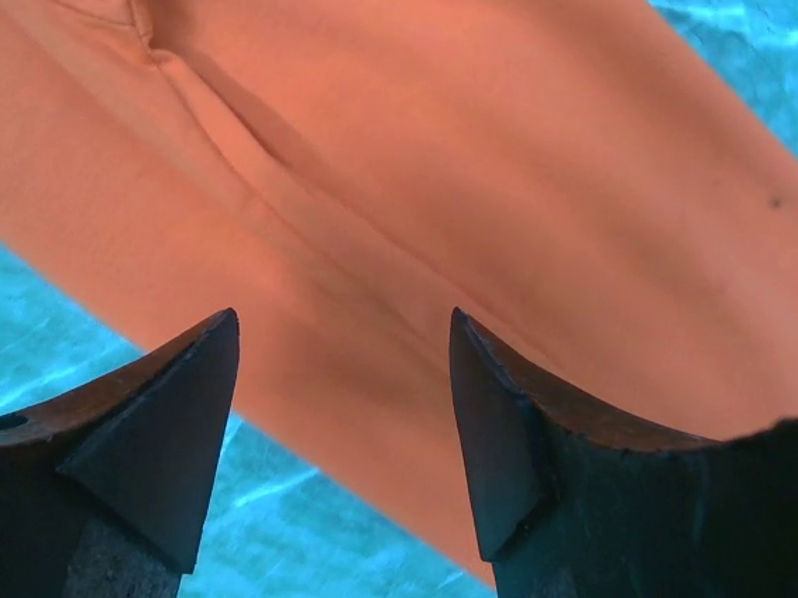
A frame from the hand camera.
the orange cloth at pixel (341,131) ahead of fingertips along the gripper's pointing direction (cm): 6.1
